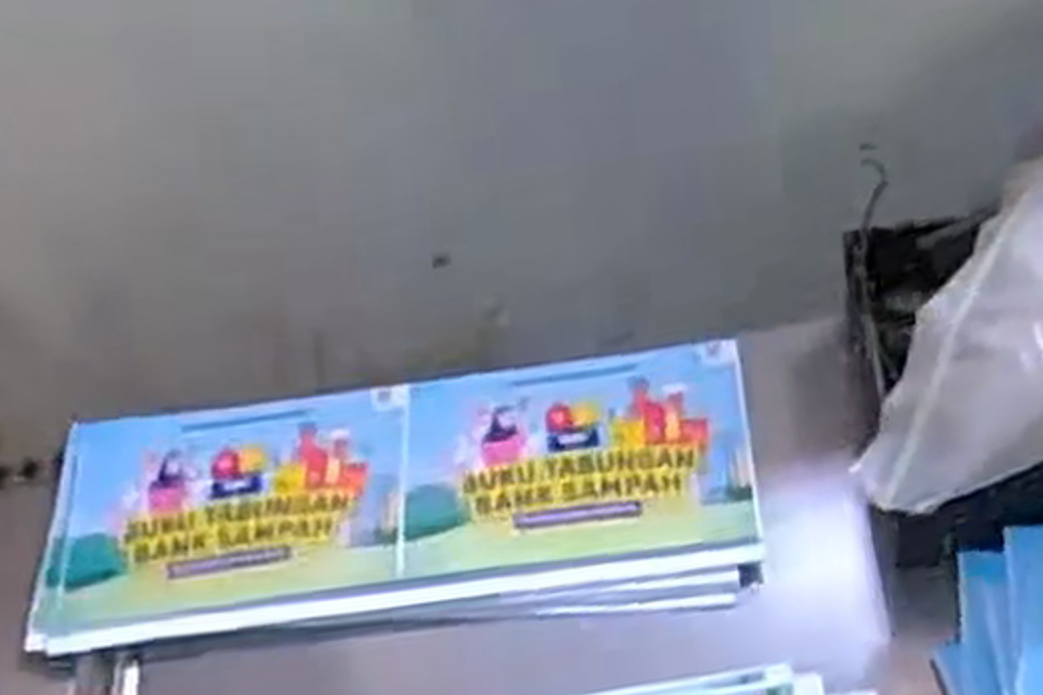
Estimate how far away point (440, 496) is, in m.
0.611
